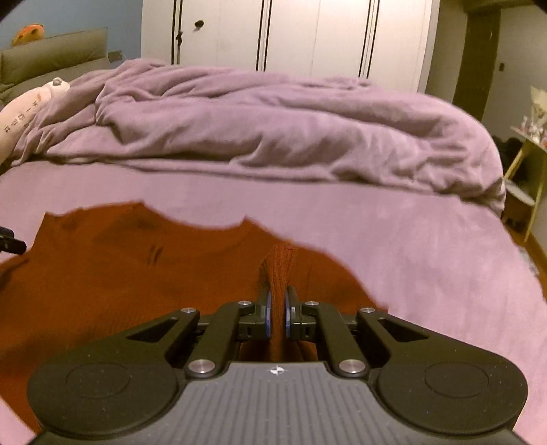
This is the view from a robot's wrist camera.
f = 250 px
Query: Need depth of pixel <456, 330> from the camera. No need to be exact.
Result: About 22 cm.
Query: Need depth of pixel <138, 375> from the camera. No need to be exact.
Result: Depth: 5 cm.
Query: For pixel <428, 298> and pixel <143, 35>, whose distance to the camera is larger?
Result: Pixel <143, 35>.
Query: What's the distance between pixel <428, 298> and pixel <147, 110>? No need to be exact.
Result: About 64 cm.
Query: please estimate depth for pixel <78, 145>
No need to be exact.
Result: Approximately 49 cm.
